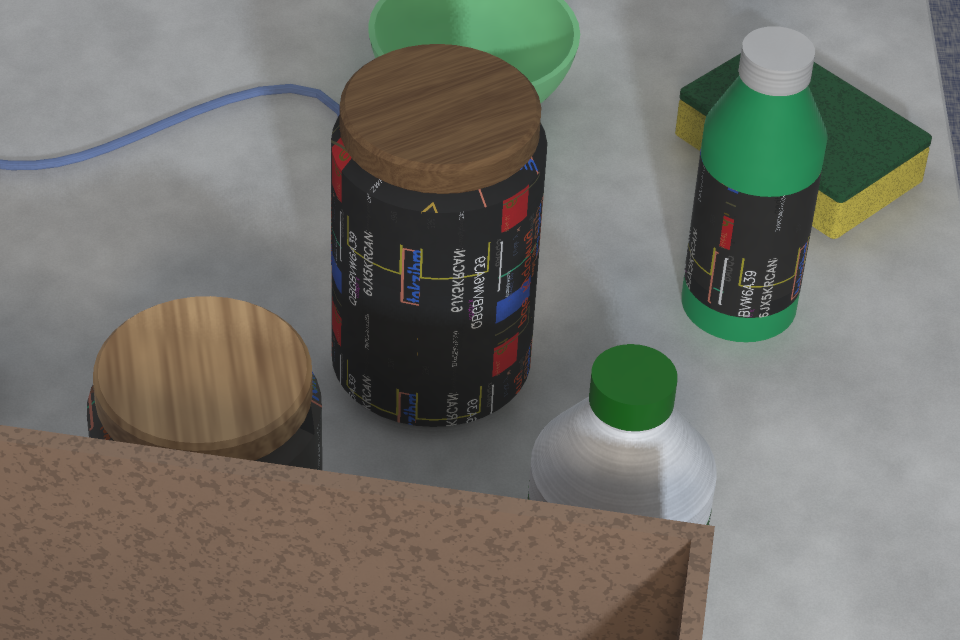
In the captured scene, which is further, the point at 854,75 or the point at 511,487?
the point at 854,75

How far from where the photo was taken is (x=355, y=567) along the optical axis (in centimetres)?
80.3

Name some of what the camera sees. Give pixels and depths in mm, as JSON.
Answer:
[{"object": "jar", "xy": [435, 233], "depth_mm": 951}]

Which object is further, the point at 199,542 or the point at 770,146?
the point at 770,146

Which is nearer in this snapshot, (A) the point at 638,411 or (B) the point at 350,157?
(A) the point at 638,411

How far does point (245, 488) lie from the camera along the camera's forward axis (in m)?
0.79

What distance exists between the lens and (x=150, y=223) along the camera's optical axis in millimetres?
1121

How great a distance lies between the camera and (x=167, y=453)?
78.6 cm

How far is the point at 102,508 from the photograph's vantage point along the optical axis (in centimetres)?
80.3

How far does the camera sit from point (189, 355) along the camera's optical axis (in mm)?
920

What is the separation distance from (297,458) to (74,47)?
37.8 centimetres

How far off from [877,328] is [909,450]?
0.245 ft

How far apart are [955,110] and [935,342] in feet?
5.45

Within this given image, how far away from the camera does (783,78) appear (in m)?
0.99

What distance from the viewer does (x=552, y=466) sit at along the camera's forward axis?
2.836 feet

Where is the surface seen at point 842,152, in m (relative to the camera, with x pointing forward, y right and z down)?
(1.132, 0.168, -0.078)

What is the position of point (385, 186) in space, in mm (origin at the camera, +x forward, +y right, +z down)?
(947, -37, -52)

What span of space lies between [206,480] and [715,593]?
0.27 m
